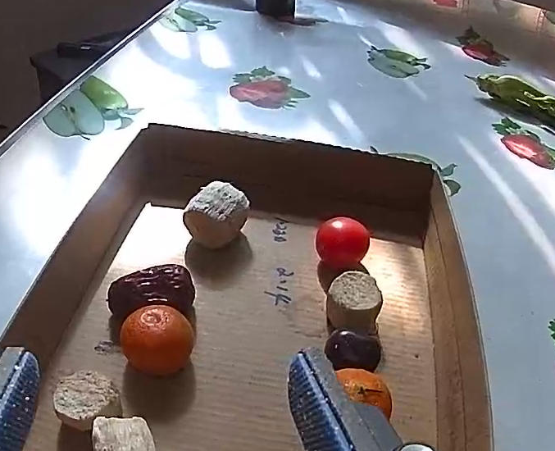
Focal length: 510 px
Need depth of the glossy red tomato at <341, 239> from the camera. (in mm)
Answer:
281
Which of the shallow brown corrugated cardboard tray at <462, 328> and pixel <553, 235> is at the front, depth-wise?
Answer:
shallow brown corrugated cardboard tray at <462, 328>
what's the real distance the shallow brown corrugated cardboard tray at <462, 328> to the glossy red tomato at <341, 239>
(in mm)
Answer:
84
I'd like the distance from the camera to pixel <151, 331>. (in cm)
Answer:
21.6
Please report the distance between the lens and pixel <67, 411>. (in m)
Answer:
0.189
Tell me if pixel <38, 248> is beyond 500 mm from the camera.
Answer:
no
